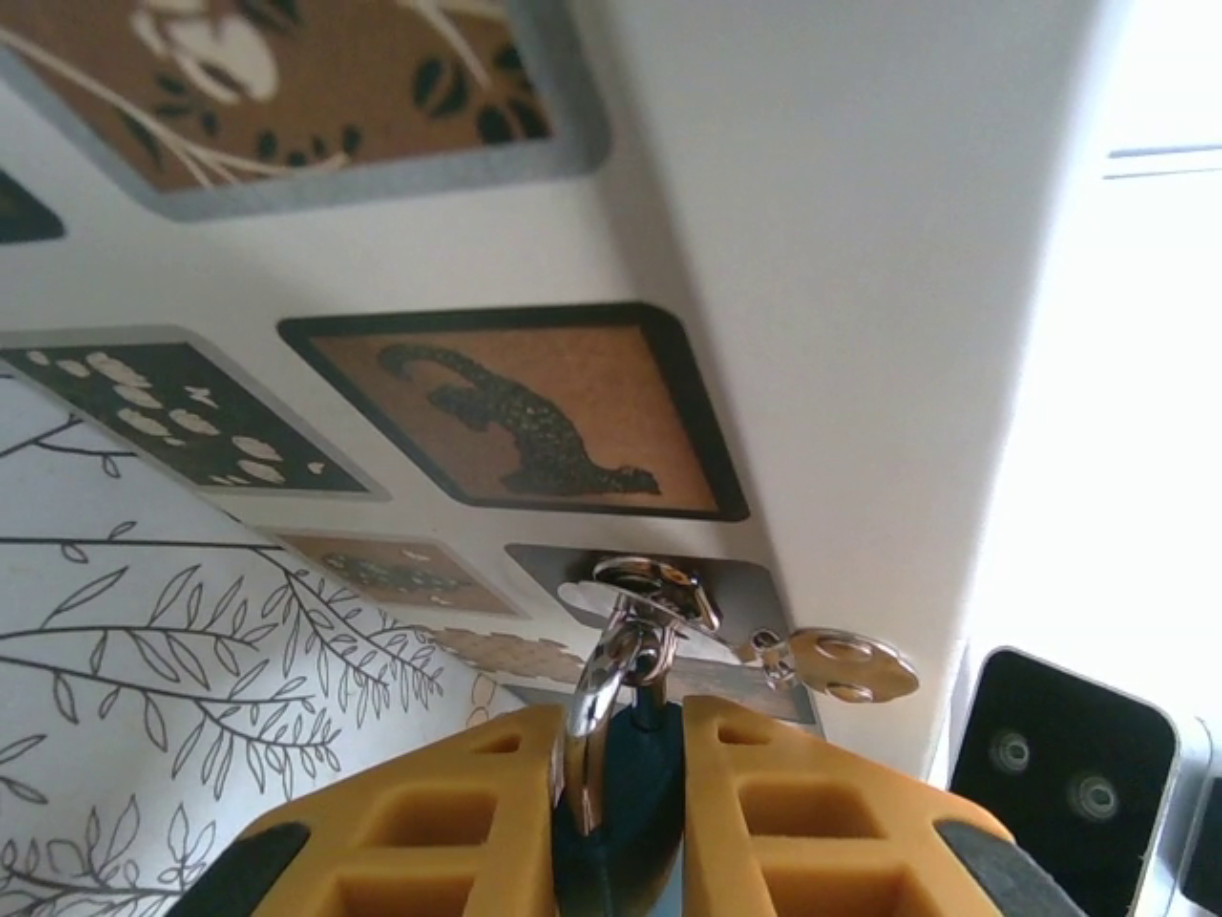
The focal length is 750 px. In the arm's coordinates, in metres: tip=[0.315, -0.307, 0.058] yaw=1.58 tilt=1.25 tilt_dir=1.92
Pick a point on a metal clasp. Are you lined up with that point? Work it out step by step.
Metal clasp: at (659, 583)
Spot straight below the gripper: (317, 690)
Error right in the image ≈ -0.012 m, after correcting for the viewing angle (in raw pixels, the point is right of the landing spot)
Error up in the image ≈ 0.024 m
Image right, in the arm's axes = (cos(yaw), sin(yaw)) = (cos(1.58), sin(1.58)) = (-0.009, 1.000)
Image up, in the arm's axes = (-sin(yaw), cos(yaw)) = (-1.000, -0.009)
Move = error right × image right + error up × image up = -0.012 × (-0.009, 1.000) + 0.024 × (-1.000, -0.009) = (-0.024, -0.012) m
Goal = tip + move = (0.315, -0.307) + (-0.024, -0.012) = (0.291, -0.319) m
Length of the move = √((-0.024)² + (-0.012)²) = 0.027 m
Lined up (within 0.02 m)? 0.027 ≥ 0.02, so no
